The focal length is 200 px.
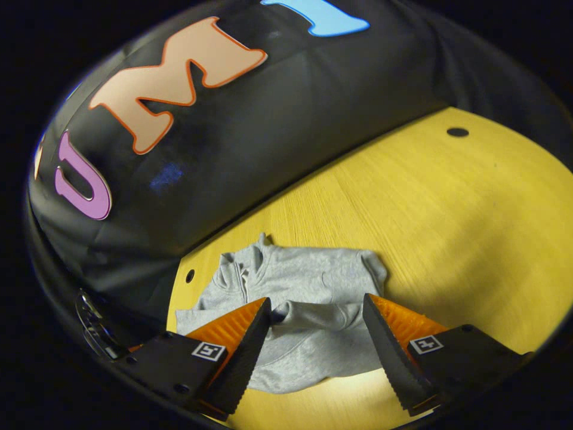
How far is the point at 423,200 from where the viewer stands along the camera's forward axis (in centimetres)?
23.9

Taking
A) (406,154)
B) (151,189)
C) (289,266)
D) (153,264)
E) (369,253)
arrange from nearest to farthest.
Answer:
(369,253) < (289,266) < (406,154) < (151,189) < (153,264)

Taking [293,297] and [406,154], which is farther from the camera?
[406,154]

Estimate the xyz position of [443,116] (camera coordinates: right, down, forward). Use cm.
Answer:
(43.1, -33.2, 33.4)

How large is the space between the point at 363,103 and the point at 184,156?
40.6cm

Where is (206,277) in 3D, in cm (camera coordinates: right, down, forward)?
(-21.9, 18.4, 45.6)

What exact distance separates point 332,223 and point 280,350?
24.3 cm

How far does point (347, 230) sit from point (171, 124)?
427mm

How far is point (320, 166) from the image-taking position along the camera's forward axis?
0.454m

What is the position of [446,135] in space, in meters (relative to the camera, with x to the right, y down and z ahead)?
(0.357, -0.215, 0.288)

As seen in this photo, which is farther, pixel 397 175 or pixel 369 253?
pixel 397 175

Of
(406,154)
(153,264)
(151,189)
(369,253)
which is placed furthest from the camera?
(153,264)

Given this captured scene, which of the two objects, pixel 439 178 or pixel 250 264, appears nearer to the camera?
pixel 439 178

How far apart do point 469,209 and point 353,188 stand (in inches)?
8.66

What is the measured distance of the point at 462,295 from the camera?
0.122 m

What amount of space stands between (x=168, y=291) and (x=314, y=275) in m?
0.642

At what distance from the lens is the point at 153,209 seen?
0.428 m

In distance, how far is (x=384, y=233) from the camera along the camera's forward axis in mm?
248

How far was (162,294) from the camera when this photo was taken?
561mm

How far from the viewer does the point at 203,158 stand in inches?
14.90

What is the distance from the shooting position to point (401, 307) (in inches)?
3.97

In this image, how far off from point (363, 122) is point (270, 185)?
270 mm

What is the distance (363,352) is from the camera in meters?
0.137
